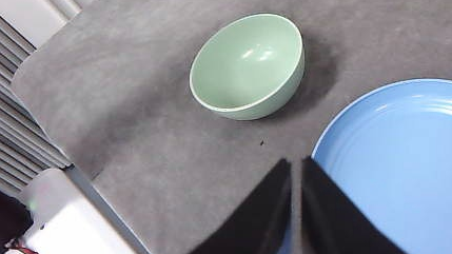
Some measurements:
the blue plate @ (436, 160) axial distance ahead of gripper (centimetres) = 25.8
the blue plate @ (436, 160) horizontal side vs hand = right
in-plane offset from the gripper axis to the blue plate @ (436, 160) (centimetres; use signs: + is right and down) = [12.7, 16.5]
